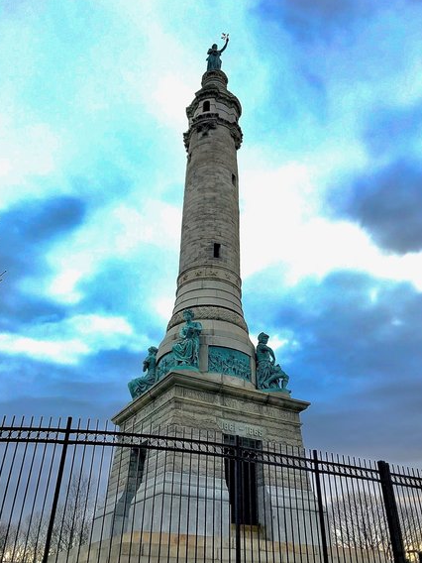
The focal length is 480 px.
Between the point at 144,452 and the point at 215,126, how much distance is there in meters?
17.3

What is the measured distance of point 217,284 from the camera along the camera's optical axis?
21.4 metres

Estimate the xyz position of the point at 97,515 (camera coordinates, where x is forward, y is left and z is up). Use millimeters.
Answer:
(17259, 4047, -8360)

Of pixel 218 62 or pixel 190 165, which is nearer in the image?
pixel 190 165

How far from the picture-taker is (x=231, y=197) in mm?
24430

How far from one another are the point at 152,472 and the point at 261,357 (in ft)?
22.5

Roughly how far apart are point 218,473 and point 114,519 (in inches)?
140

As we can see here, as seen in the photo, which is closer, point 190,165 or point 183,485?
point 183,485

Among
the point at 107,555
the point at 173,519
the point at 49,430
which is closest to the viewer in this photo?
the point at 49,430

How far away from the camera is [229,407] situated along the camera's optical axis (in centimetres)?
1729

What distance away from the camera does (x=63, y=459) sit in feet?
26.6

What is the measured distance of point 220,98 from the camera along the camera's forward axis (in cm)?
2732

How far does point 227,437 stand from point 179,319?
5.91 m

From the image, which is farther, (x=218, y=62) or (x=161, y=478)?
(x=218, y=62)

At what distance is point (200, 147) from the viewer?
25958mm

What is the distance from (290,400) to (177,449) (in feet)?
34.7

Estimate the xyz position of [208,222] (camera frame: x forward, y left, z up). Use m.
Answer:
(23.05, 0.12, 2.81)

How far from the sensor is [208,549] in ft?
37.8

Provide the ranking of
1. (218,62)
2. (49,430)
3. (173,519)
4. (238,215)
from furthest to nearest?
(218,62) → (238,215) → (173,519) → (49,430)

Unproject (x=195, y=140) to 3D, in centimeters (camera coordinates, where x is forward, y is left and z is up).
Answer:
(2664, 84, 777)

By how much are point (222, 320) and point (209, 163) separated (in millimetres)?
9081

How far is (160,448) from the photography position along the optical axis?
29.2ft

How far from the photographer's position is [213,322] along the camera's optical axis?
65.7 ft
